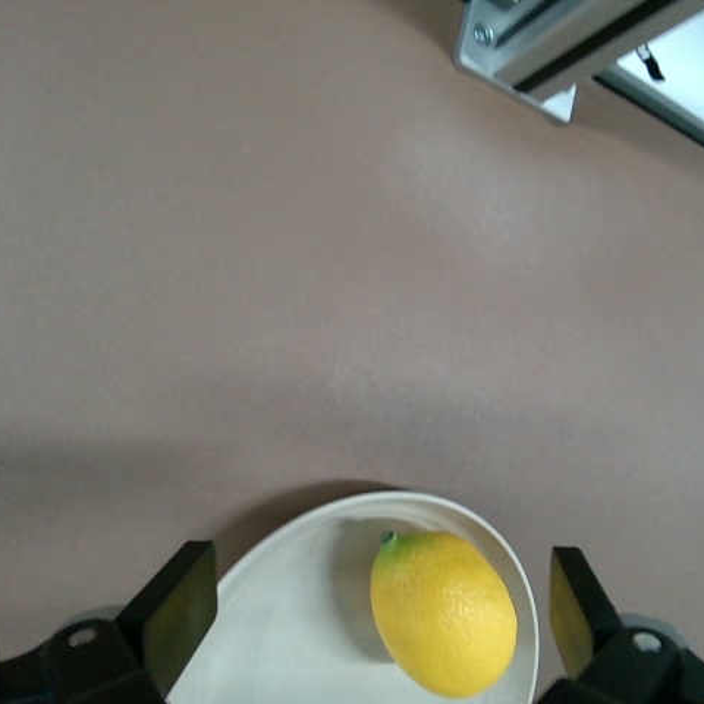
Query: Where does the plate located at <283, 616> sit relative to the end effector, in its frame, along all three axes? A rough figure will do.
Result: 0.05 m to the left; 0.07 m down; 0.10 m forward
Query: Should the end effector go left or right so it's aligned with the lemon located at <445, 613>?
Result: Right
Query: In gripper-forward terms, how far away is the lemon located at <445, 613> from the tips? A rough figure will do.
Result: 0.07 m
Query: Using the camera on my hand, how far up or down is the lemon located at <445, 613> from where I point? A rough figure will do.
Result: 0.05 m down
